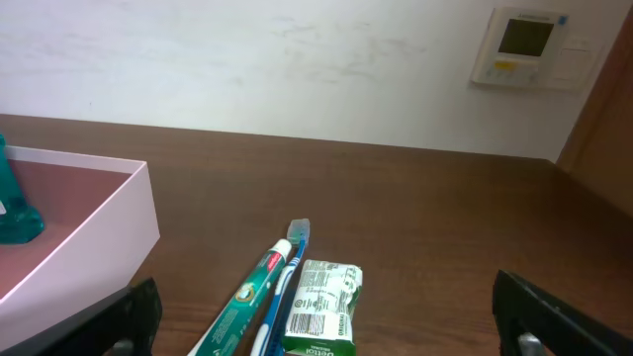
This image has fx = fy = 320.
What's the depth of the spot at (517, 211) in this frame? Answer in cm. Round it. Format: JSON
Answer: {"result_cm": 48}
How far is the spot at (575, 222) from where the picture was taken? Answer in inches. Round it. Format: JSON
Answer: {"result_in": 19}
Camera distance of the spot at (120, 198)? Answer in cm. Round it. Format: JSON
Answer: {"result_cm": 26}
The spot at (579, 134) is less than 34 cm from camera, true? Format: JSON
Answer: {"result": false}
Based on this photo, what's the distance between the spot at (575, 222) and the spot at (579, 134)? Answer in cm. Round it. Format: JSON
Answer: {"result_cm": 26}
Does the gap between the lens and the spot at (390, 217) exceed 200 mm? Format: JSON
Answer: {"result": true}
